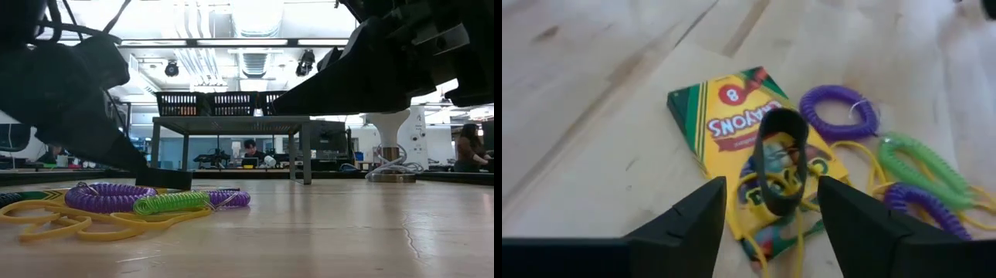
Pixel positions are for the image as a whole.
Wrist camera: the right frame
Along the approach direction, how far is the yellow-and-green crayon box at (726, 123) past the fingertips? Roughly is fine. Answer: 4 cm
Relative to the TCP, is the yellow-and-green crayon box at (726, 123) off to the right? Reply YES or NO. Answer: NO
